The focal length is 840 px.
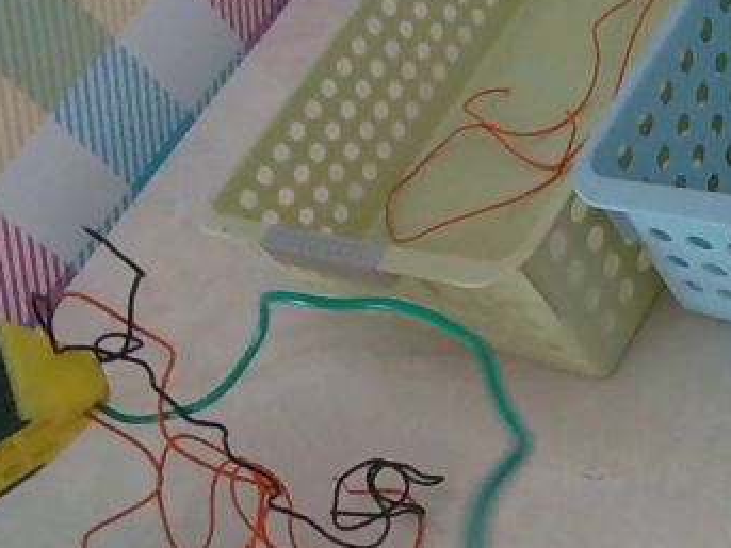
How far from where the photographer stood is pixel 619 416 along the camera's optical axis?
30.1 cm

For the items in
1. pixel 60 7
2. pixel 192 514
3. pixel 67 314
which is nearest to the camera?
pixel 192 514

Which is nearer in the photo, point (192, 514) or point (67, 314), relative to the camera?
point (192, 514)

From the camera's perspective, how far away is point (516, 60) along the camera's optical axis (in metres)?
0.48

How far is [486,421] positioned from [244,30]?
58.6 cm

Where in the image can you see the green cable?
(497, 468)

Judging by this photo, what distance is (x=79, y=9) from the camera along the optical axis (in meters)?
0.73

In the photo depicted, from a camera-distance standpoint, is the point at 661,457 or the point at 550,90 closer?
the point at 661,457

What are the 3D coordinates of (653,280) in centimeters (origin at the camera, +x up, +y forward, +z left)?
(-0.2, 31.6, -11.2)

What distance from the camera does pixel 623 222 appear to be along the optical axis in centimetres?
27.4

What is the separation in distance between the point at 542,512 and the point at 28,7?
23.65 inches

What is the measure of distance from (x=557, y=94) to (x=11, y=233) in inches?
18.84

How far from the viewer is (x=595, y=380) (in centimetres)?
31.8

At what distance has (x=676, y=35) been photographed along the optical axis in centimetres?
28.3

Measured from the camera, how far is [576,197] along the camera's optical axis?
0.27 metres

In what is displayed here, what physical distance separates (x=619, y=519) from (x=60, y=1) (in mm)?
629

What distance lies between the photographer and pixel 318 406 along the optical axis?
1.346 ft

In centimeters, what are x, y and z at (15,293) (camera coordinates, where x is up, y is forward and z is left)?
(-1.8, 72.5, 28.6)
